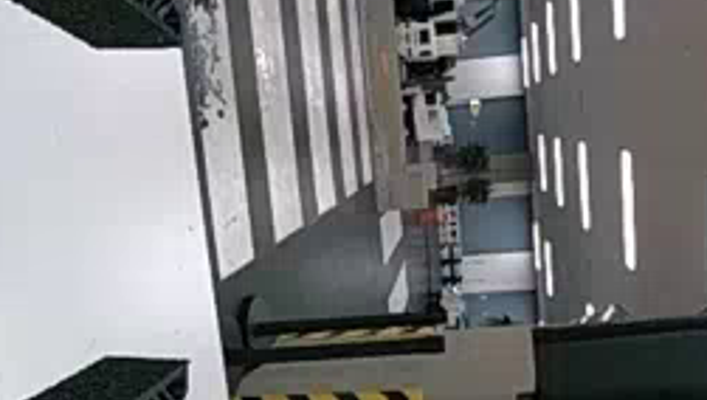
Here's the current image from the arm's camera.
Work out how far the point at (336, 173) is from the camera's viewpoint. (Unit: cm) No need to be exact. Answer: 476 centimeters
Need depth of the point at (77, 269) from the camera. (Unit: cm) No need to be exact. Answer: 46 centimeters
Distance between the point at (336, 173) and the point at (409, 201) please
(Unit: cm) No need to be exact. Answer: 208 centimeters
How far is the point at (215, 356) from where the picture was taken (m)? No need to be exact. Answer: 0.67 meters
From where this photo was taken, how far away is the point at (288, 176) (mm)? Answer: 3552 millimeters
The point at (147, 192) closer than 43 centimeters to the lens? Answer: nope
